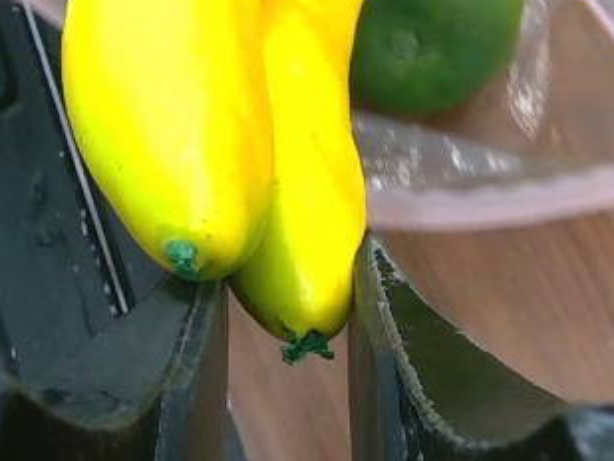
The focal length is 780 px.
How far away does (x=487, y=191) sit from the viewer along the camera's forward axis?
28.6cm

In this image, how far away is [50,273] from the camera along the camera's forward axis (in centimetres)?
28.7

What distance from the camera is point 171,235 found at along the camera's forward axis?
0.11 m

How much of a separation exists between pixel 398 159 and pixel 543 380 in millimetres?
91

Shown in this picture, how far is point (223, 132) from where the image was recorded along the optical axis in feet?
0.39

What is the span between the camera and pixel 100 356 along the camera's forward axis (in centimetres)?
8.9

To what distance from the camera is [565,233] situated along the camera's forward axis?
28.2 cm

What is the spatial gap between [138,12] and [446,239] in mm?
185

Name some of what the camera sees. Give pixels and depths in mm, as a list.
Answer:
- yellow banana [225,46]: 124 mm

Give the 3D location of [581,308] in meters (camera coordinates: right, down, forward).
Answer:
(0.095, 0.027, 0.276)

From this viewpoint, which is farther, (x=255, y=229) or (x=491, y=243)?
(x=491, y=243)

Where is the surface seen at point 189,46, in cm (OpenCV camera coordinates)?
(-1.8, -2.9, 12.0)

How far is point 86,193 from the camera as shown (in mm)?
296

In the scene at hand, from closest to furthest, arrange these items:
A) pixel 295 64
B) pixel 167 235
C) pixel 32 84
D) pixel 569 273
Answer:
pixel 167 235, pixel 295 64, pixel 569 273, pixel 32 84

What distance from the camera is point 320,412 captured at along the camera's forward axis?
27.3cm

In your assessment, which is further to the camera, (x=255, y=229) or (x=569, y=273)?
(x=569, y=273)

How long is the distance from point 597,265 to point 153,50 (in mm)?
207

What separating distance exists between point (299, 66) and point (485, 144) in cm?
16.4
